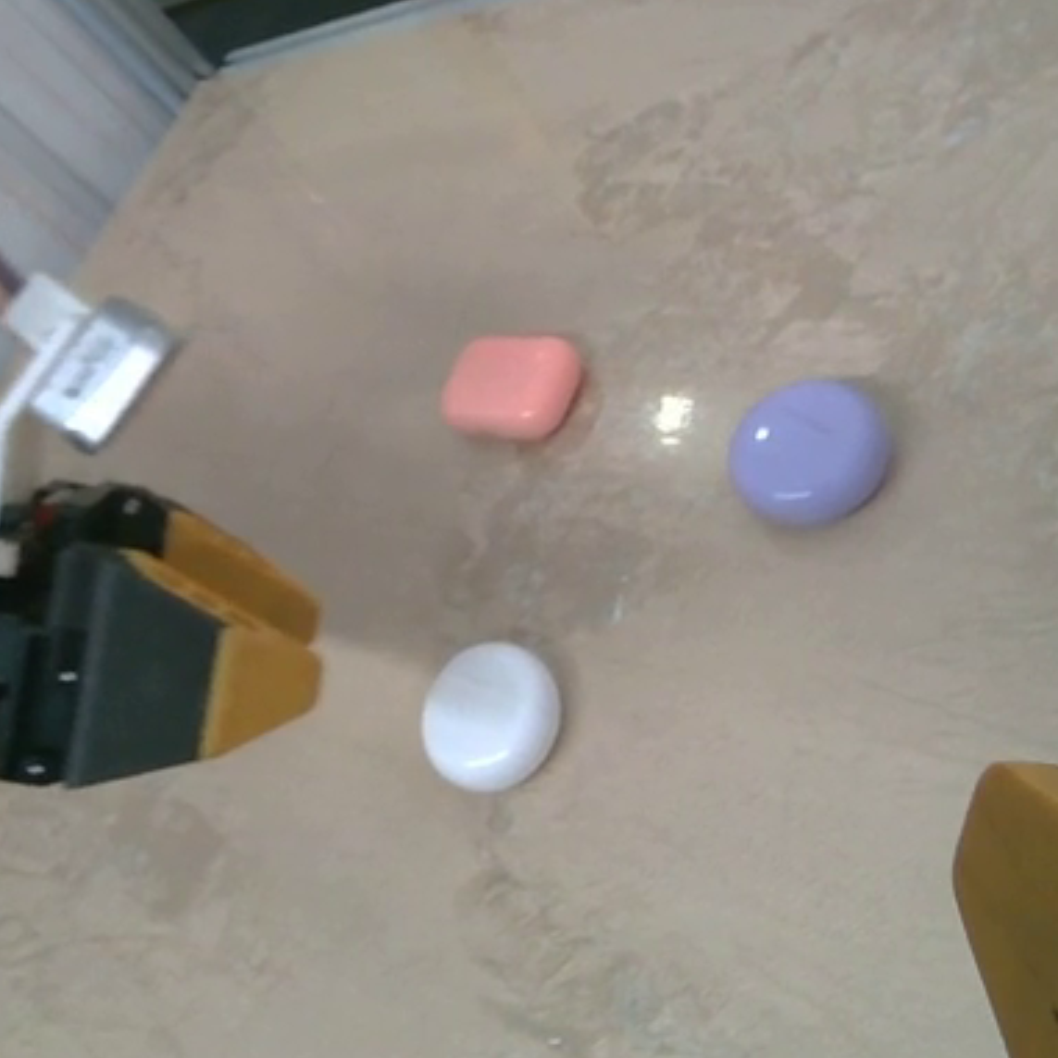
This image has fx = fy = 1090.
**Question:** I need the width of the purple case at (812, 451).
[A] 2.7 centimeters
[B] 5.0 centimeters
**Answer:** B

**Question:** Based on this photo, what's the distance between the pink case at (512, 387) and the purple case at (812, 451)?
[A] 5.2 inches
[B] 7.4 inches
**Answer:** A

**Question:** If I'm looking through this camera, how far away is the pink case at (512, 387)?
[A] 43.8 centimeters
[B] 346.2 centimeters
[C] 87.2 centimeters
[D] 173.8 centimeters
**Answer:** A

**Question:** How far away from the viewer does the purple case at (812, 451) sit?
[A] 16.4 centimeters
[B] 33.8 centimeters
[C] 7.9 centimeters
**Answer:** B

